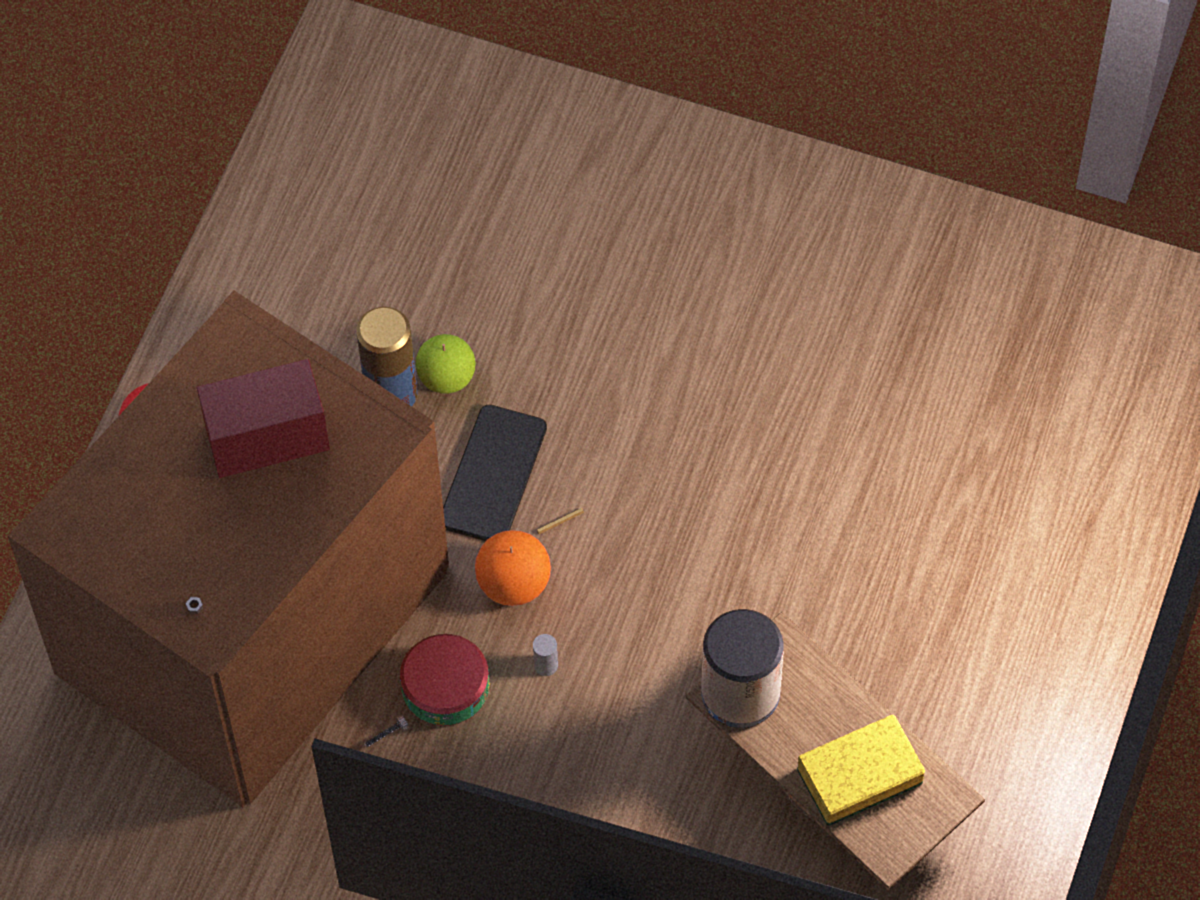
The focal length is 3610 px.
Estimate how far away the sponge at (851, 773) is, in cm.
341.5
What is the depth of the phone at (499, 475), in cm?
366.2
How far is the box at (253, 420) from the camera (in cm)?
318.2
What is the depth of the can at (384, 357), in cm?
354.1
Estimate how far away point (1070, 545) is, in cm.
355.8
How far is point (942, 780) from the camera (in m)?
3.35
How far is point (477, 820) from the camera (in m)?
3.04
